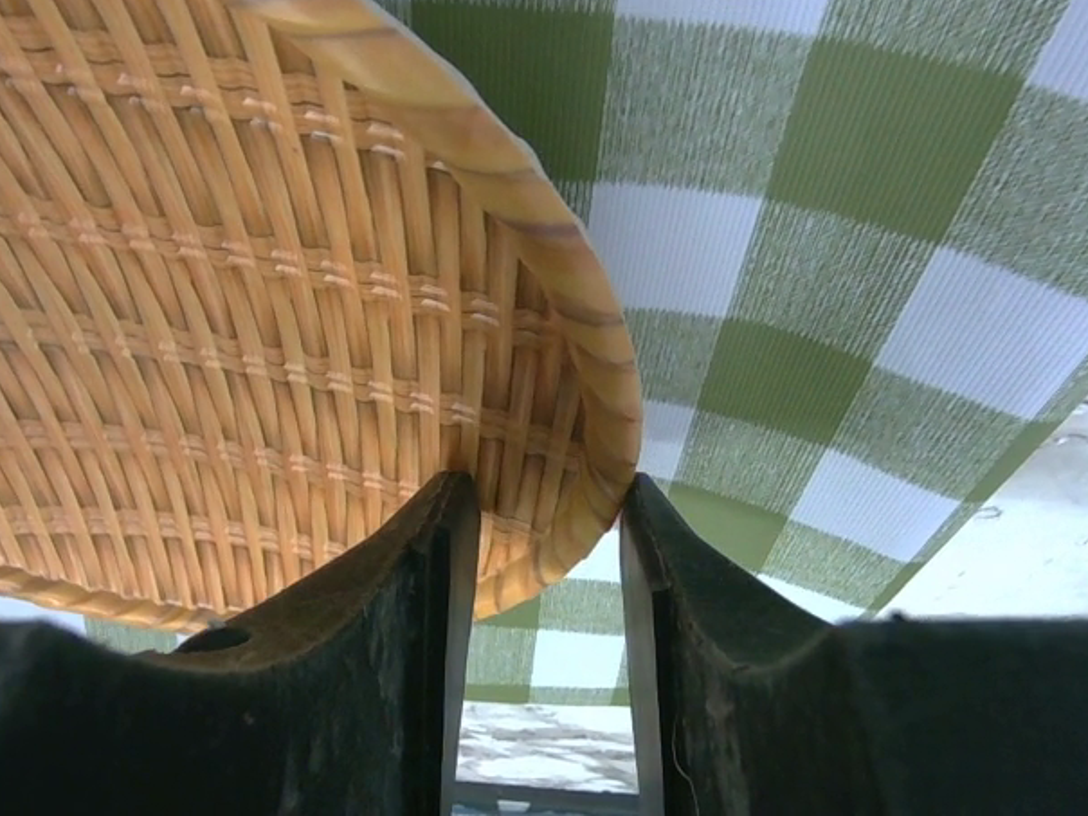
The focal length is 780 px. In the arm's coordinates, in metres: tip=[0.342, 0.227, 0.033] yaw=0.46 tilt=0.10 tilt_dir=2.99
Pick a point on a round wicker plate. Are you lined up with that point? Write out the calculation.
Round wicker plate: pixel (209, 289)
Where the gripper would land: (544, 486)
Error right in the picture ≈ -0.053 m
Error up in the picture ≈ 0.041 m
Picture right, in the arm's axes = (cos(yaw), sin(yaw)) = (cos(0.46), sin(0.46)) = (0.896, 0.444)
Picture up, in the arm's axes = (-sin(yaw), cos(yaw)) = (-0.444, 0.896)
Move = error right * picture right + error up * picture up = -0.053 * (0.896, 0.444) + 0.041 * (-0.444, 0.896) = (-0.066, 0.013) m
Target = tip + move = (0.342, 0.227) + (-0.066, 0.013) = (0.276, 0.240) m
Distance to move = sqrt((-0.066)^2 + 0.013^2) = 0.067 m
Lined up (within 0.02 m)? 0.067 >= 0.02, so no
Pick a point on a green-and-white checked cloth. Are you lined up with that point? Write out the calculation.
Green-and-white checked cloth: pixel (914, 159)
Where the gripper would land: (544, 486)
Error right in the picture ≈ 0.052 m
Error up in the picture ≈ 0.066 m
Picture right, in the arm's axes = (cos(yaw), sin(yaw)) = (cos(0.46), sin(0.46)) = (0.896, 0.444)
Picture up, in the arm's axes = (-sin(yaw), cos(yaw)) = (-0.444, 0.896)
Move = error right * picture right + error up * picture up = 0.052 * (0.896, 0.444) + 0.066 * (-0.444, 0.896) = (0.017, 0.082) m
Target = tip + move = (0.342, 0.227) + (0.017, 0.082) = (0.359, 0.309) m
Distance to move = sqrt(0.017^2 + 0.082^2) = 0.084 m
Lined up (within 0.02 m)? 0.084 >= 0.02, so no
